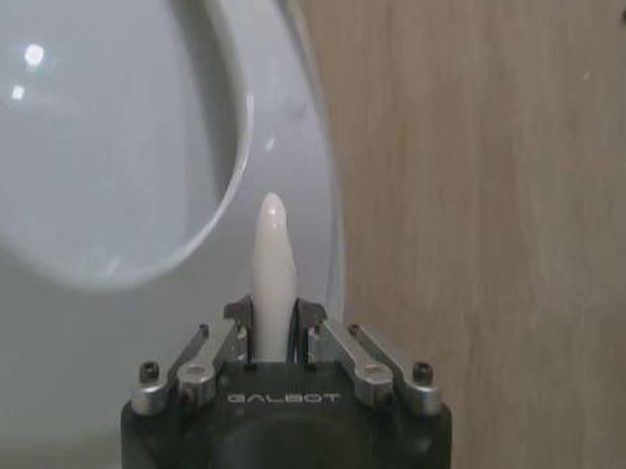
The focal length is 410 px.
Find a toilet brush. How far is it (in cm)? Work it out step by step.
Pixel: (272, 264)
Edge pixels: (253, 277), (296, 277)
Size in pixels = 296 - 253 = 43 px
True size ≈ 2.0 cm
Distance from the camera = focal length · true size / size in pixels = 410 · 2.0 / 43 = 19.1 cm
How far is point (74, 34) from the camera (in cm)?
30.5
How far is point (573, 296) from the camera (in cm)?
46.5
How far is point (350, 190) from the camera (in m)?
0.748
